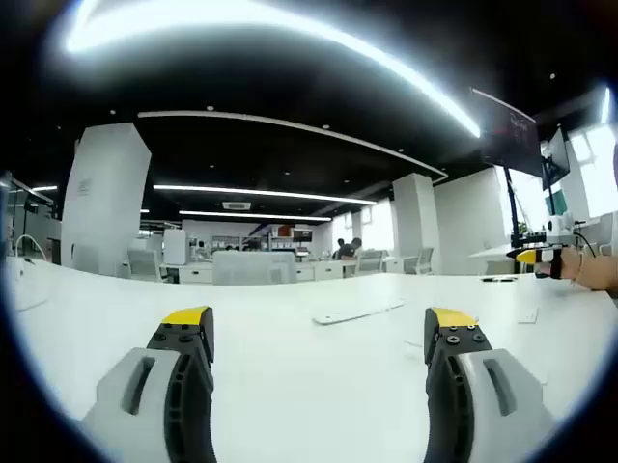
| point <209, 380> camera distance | 6.1 centimeters. |
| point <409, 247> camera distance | 398.4 centimeters. |
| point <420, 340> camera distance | 27.6 centimeters. |
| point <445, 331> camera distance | 7.6 centimeters. |
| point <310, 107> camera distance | 227.0 centimeters. |
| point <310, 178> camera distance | 429.5 centimeters. |
